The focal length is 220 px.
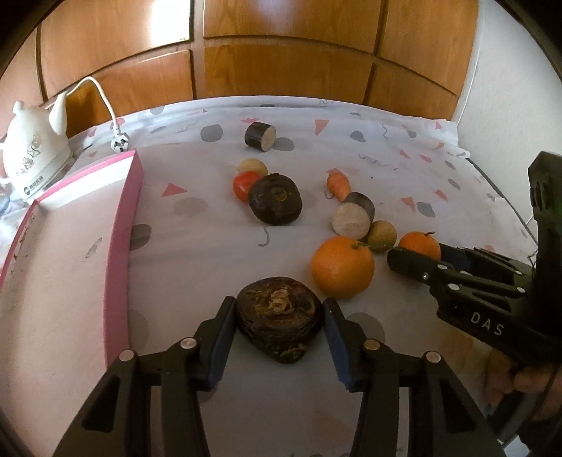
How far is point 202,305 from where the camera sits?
0.124m

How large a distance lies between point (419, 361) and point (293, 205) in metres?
0.137

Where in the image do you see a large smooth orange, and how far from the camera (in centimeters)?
(342, 269), 12.1 centimeters

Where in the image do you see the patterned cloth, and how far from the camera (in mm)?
(197, 253), 148 mm

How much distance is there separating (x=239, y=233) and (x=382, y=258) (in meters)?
0.116

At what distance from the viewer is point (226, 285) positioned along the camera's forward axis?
0.441 feet

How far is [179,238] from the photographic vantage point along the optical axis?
154mm

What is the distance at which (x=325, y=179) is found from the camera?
8.91 inches

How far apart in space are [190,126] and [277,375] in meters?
0.360

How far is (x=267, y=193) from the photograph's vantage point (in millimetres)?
159

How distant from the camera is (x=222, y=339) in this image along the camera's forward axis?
0.084 metres

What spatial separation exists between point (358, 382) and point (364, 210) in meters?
0.123

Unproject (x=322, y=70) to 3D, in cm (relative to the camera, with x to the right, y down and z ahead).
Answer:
(9.2, -36.9, 34.0)

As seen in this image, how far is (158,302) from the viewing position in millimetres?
120

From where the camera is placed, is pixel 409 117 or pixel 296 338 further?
pixel 409 117

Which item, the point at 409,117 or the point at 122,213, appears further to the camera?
the point at 409,117

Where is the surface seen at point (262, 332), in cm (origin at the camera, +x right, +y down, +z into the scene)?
(-0.8, 4.1, 9.6)

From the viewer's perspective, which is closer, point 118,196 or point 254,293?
point 254,293

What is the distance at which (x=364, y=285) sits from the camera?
126 millimetres
